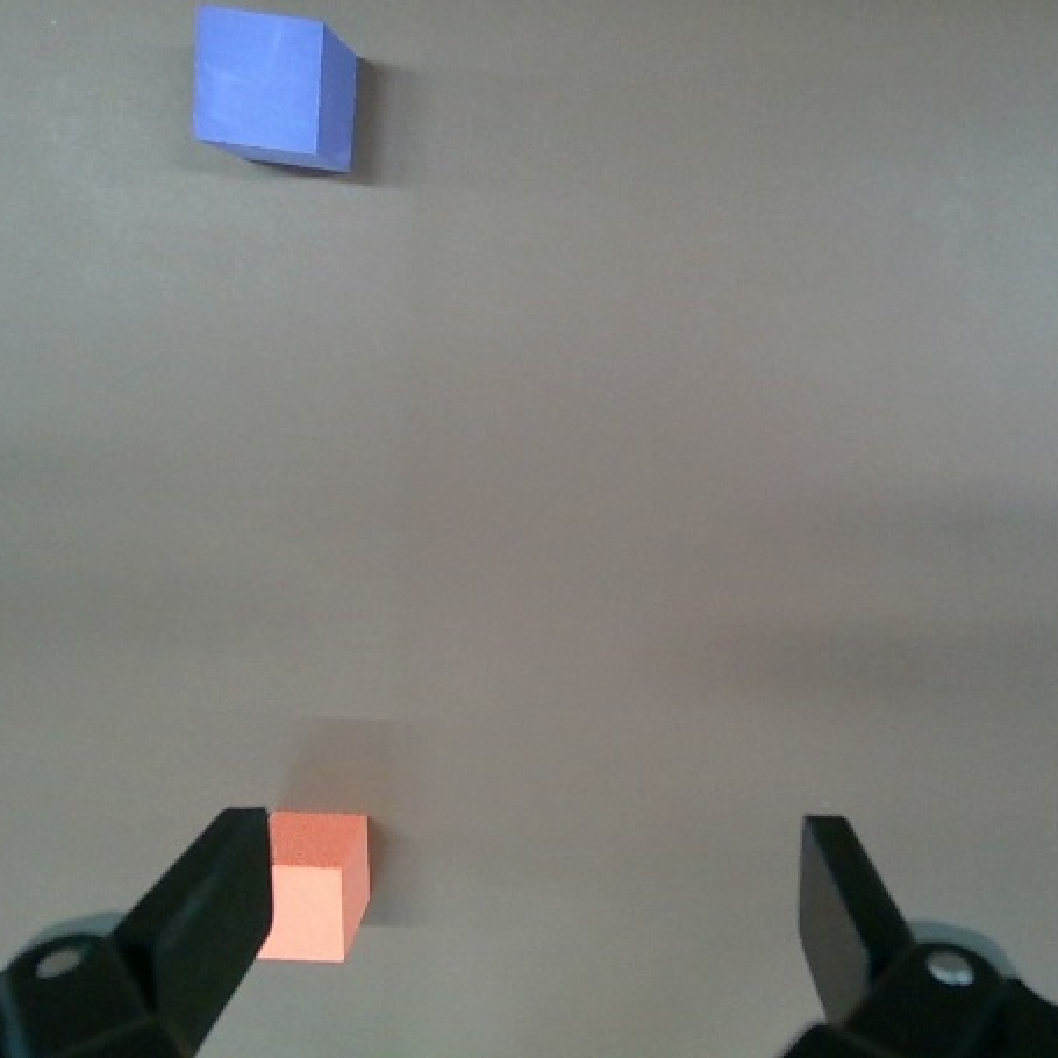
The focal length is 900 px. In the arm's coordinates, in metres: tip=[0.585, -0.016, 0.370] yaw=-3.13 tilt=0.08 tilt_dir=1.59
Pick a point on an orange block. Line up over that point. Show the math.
Orange block: at (322, 849)
Where the gripper would land: (578, 484)
Error right in the image ≈ -0.158 m
Error up in the image ≈ -0.217 m
Image right, in the arm's axes = (cos(yaw), sin(yaw)) = (cos(-3.13), sin(-3.13)) = (-1.000, -0.012)
Image up, in the arm's axes = (-sin(yaw), cos(yaw)) = (0.012, -1.000)
Move = error right * image right + error up * image up = -0.158 * (-1.000, -0.012) + (-0.217) * (0.012, -1.000) = (0.155, 0.219) m
Goal = tip + move = (0.585, -0.016) + (0.155, 0.219) = (0.740, 0.203) m
Distance to move = sqrt(0.155^2 + 0.219^2) = 0.268 m
Lined up to begin with (within 0.02 m)? 0.268 >= 0.02, so no
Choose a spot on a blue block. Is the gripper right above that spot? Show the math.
Blue block: at (275, 75)
Where the gripper would land: (578, 484)
Error right in the image ≈ -0.140 m
Error up in the image ≈ 0.211 m
Image right, in the arm's axes = (cos(yaw), sin(yaw)) = (cos(-3.13), sin(-3.13)) = (-1.000, -0.012)
Image up, in the arm's axes = (-sin(yaw), cos(yaw)) = (0.012, -1.000)
Move = error right * image right + error up * image up = -0.140 * (-1.000, -0.012) + 0.211 * (0.012, -1.000) = (0.143, -0.209) m
Goal = tip + move = (0.585, -0.016) + (0.143, -0.209) = (0.728, -0.225) m
Distance to move = sqrt(0.143^2 + (-0.209)^2) = 0.253 m
Lined up (within 0.02 m)? 0.253 >= 0.02, so no
